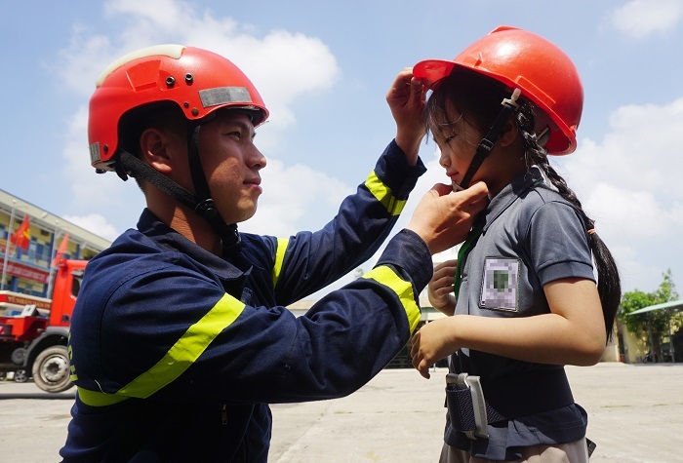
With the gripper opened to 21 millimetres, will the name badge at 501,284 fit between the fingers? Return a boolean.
False
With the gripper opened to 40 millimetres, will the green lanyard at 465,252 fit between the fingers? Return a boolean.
True
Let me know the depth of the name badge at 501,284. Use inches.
Roughly 43.5 inches.
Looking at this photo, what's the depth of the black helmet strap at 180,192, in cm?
That's 124.4 centimetres.
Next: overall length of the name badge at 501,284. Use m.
Looks like 0.073 metres.
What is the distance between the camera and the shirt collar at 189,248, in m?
Depth: 1.188 metres.
